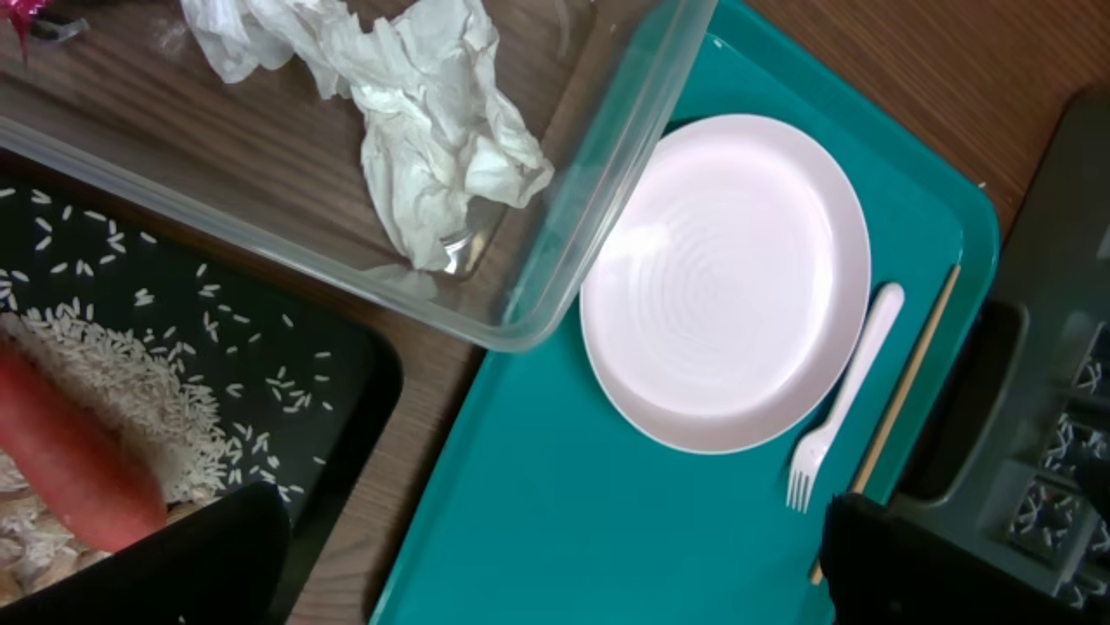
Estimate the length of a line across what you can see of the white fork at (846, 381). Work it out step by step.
Real size ≈ 16.1 cm
Edges: (788, 506), (892, 283)
Size in the image = √((892 − 788)² + (506 − 283)²) = 246 px
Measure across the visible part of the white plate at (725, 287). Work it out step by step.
Real size ≈ 18.8 cm
Edges: (653, 438), (813, 140)
Size in the image = √((813 − 653)² + (438 − 140)²) = 338 px
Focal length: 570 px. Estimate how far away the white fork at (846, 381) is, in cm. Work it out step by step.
Distance from the camera = focal length × real size ÷ size in the image = 570 × 16.1 ÷ 246 = 37.3 cm
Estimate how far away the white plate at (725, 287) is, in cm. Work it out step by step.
Distance from the camera = focal length × real size ÷ size in the image = 570 × 18.8 ÷ 338 = 31.7 cm
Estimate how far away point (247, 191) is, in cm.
24.6
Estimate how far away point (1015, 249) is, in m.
0.398
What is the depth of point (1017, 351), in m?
0.376
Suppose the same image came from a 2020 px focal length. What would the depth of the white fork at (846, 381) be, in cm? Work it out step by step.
Distance from the camera = focal length × real size ÷ size in the image = 2020 × 16.1 ÷ 246 = 132.2 cm
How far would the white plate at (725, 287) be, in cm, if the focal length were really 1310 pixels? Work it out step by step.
Distance from the camera = focal length × real size ÷ size in the image = 1310 × 18.8 ÷ 338 = 72.9 cm
